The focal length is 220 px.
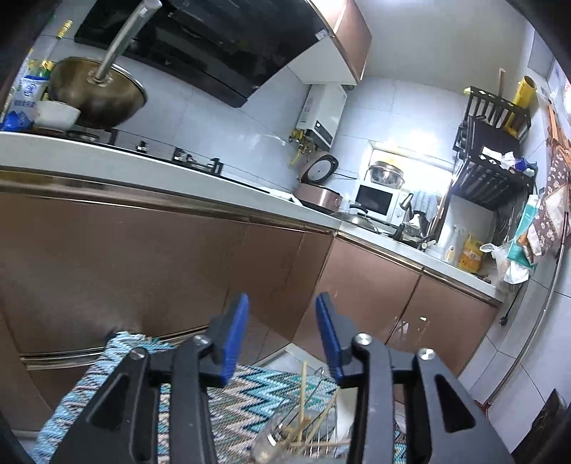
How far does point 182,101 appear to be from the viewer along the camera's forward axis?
730 mm

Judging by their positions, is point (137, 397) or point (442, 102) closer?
point (137, 397)

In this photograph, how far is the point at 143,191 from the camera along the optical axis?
298 millimetres

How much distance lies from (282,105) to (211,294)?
118.9 centimetres

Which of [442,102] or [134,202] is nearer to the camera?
[134,202]

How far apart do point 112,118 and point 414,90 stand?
1.973 m

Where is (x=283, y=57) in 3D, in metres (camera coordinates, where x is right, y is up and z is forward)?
(0.003, 0.805, 0.714)

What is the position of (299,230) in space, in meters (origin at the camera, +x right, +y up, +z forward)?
(0.057, 0.033, 0.739)

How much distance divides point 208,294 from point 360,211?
0.894 m

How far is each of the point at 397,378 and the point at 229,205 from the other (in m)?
0.447

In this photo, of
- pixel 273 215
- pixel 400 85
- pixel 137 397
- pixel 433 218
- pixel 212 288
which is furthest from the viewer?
pixel 400 85

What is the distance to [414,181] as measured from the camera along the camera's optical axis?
4.442 feet

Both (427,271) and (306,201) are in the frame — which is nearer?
(427,271)

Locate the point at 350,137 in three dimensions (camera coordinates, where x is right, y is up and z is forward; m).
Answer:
(0.544, 0.819, 1.543)

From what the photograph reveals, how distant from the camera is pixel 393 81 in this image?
1.319 metres

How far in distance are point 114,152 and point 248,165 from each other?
993mm

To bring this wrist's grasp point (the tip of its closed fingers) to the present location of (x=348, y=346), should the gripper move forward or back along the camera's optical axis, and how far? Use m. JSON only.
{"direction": "back", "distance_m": 0.053}

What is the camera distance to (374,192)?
1419 mm

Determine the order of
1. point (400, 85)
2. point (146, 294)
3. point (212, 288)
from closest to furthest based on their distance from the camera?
point (146, 294), point (212, 288), point (400, 85)

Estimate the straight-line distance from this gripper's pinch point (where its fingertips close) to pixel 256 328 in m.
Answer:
0.709

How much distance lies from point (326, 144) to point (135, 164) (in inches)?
56.15

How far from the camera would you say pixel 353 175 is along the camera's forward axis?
5.046 feet

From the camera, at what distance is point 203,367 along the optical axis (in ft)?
0.223

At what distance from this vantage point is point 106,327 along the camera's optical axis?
11.85 inches

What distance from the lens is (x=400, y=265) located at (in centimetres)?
84.9

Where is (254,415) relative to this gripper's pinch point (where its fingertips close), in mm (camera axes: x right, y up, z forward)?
(-46, -255, 145)

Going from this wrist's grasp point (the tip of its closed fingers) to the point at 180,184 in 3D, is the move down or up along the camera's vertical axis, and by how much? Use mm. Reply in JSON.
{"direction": "up", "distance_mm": 133}
